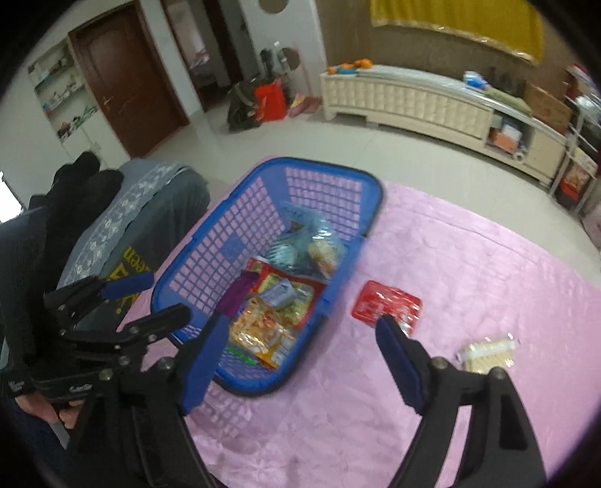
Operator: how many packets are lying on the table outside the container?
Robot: There are two packets on the table outside it.
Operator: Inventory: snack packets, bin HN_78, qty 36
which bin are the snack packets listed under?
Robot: Bin HN_78
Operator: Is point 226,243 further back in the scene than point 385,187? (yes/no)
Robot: no
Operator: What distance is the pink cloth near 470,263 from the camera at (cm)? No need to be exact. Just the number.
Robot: 27
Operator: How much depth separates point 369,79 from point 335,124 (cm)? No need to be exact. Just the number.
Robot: 38
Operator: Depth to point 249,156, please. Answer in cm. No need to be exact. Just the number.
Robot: 140
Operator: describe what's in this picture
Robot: A wrist or gripper camera view of black gripper arms over a pink-covered table with a plastic basket of packaged items and some loose packets, in a room with a long low cabinet and doors behind.
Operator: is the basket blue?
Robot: Yes, it's blue.
